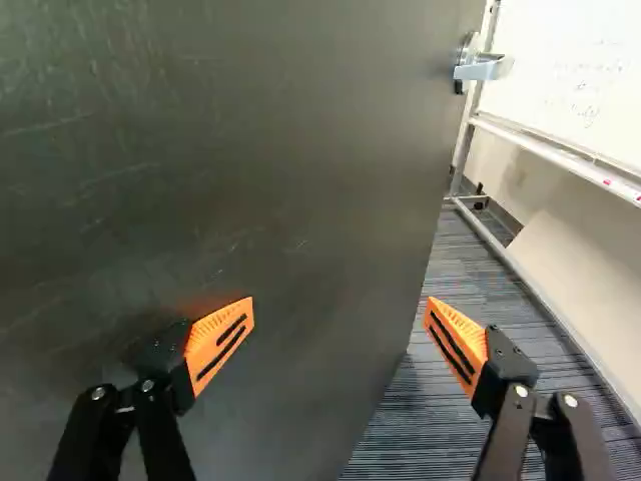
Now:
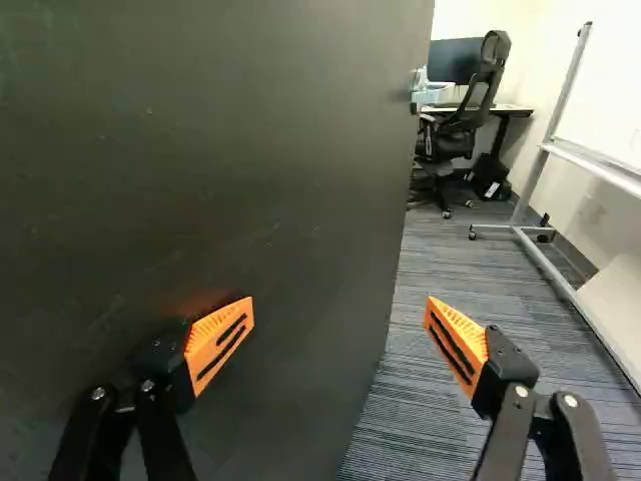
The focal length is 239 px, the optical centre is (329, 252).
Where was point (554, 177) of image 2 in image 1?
[483, 149]
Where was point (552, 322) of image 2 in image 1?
[489, 277]
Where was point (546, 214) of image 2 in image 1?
[480, 184]
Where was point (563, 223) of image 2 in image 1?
[494, 190]
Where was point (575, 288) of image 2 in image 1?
[505, 245]
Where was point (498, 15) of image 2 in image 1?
out of view
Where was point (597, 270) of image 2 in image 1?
[523, 226]
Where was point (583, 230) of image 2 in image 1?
[510, 194]
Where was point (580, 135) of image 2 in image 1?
[497, 107]
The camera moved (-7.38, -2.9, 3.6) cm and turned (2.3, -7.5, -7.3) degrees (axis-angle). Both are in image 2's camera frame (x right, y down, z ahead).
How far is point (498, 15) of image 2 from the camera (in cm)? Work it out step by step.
Match in image 1: out of view, so can't triangulate
Estimated depth ≈ 202.6 cm
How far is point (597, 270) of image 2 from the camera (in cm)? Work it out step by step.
Match in image 1: (523, 226)
Lens distortion: too large to triangulate
Estimated depth ≈ 132.0 cm
